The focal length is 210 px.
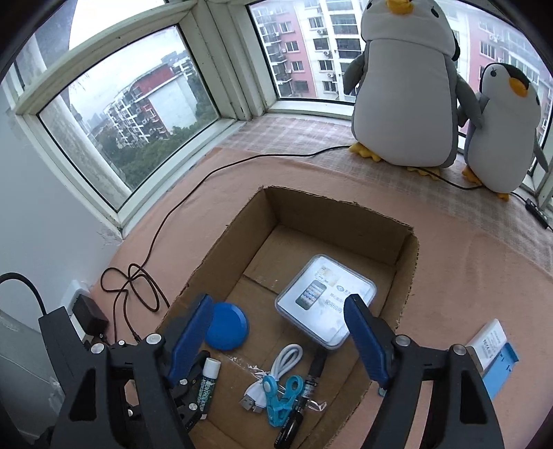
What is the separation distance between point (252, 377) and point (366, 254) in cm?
17.1

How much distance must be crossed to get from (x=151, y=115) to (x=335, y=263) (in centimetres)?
47.2

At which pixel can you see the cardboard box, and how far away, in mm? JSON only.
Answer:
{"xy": [403, 276], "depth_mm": 154}

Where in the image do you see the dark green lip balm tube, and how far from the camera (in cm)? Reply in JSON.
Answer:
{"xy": [206, 390], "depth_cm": 15.2}

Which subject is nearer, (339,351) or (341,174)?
(339,351)

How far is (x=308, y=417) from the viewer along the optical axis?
13.0 centimetres

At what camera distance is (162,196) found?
40.3cm

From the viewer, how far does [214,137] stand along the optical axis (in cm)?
48.0

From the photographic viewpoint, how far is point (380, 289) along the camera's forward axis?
187 mm

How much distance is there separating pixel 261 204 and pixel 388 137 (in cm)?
20.6

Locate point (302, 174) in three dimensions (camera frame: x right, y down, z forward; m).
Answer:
(0.040, -0.079, 0.325)

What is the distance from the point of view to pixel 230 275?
226 mm

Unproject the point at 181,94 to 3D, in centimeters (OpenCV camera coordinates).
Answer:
(-22.3, -31.2, 40.4)

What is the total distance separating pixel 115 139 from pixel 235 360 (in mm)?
459

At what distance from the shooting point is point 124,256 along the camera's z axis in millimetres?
328

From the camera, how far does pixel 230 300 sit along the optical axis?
0.738ft

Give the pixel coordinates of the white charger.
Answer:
[486, 341]

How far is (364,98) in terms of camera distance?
0.825 feet

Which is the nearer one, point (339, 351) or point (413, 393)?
point (413, 393)

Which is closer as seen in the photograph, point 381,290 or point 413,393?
point 413,393
